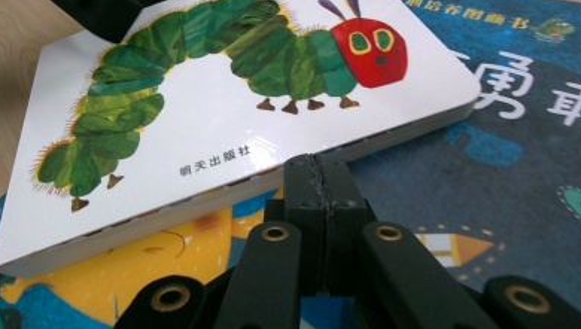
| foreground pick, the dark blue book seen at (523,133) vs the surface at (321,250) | The surface at (321,250). |
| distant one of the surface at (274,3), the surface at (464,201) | The surface at (274,3). |
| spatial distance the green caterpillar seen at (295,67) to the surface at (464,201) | 7.7cm. |
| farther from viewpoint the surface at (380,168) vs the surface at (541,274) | The surface at (380,168). |
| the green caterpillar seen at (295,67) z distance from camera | 12.8cm. |
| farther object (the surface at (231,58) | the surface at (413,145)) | The surface at (231,58). |
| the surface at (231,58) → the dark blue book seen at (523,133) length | 11.6cm. |
